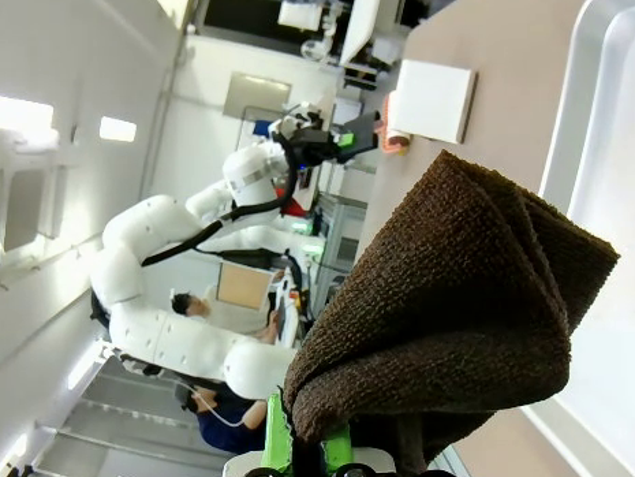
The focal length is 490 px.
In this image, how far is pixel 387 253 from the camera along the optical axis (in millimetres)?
114

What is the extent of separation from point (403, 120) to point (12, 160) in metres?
2.721

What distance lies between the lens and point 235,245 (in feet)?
8.310

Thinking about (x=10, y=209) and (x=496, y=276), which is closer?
(x=496, y=276)

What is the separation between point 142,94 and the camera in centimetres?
498.3

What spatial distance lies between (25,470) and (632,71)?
2.900ft

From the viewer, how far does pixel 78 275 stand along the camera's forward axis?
4087 millimetres

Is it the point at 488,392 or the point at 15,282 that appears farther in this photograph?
the point at 15,282

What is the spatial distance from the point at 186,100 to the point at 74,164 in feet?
8.509

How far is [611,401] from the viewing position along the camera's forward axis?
0.289 metres

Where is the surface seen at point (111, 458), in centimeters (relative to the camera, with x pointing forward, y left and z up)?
(363.2, 171.7, -182.3)

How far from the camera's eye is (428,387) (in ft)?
0.370

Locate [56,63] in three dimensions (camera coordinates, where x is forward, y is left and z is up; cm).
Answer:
(288.7, 172.0, 120.5)

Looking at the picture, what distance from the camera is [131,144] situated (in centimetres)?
498.4

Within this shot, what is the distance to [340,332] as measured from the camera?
118mm

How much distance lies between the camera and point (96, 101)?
147.58 inches

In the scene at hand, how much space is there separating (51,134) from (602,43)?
343.3 centimetres

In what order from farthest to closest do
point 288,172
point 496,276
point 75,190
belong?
point 75,190 → point 288,172 → point 496,276

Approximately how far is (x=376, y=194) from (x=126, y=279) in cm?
57.0

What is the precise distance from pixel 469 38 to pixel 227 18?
5.754m

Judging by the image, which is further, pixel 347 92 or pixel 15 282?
pixel 347 92

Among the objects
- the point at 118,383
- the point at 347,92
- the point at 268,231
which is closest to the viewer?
the point at 268,231

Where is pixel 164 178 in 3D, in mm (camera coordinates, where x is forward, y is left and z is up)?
(5874, 1857, 752)
